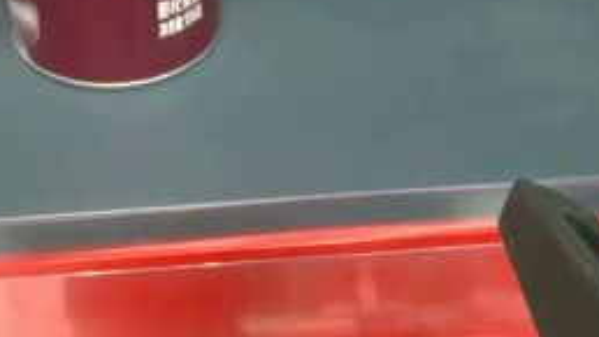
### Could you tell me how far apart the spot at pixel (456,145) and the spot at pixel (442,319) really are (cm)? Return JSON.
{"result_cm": 4.9}

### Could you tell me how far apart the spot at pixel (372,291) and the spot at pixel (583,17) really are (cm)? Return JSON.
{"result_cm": 12.1}

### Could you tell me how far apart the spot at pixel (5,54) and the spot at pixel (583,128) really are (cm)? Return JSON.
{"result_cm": 17.4}

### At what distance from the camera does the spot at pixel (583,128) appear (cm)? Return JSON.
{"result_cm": 23.5}

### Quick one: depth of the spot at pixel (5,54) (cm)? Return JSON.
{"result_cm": 23.6}

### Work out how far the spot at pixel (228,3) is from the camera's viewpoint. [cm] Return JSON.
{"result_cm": 26.1}

